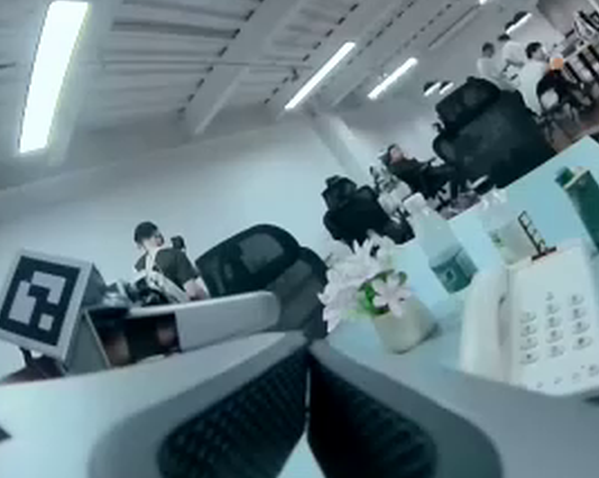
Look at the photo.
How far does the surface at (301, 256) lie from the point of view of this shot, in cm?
about 106.4 centimeters
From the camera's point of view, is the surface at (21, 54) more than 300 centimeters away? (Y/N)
N
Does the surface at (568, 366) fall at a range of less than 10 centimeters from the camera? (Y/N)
N
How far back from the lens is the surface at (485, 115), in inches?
about 53.2 inches
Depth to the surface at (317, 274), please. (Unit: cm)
about 107.8 centimeters
